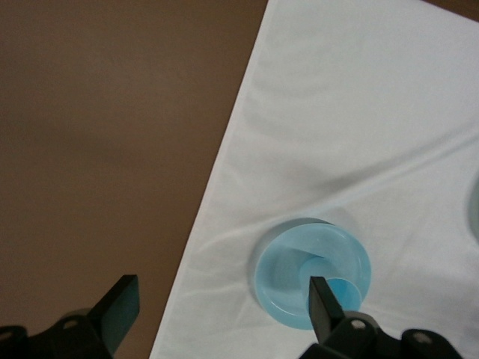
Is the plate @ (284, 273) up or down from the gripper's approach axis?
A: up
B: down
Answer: B: down
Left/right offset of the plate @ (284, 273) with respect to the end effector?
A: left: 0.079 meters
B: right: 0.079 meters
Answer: B: right: 0.079 meters
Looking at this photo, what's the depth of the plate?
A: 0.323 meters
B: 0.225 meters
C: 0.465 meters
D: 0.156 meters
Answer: C: 0.465 meters
